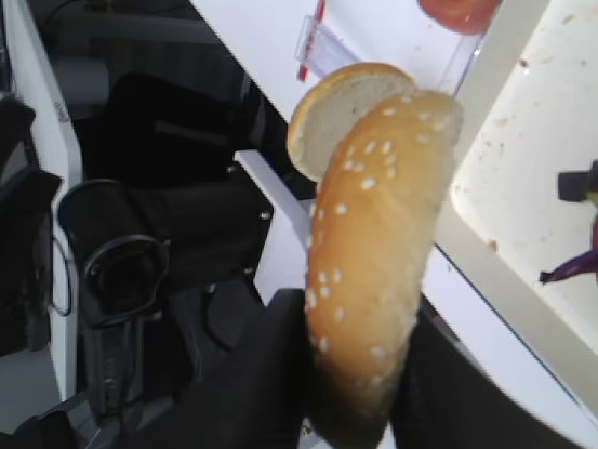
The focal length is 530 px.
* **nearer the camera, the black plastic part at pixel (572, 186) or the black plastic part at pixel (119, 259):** black plastic part at pixel (572, 186)
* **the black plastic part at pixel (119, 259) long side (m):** 0.118
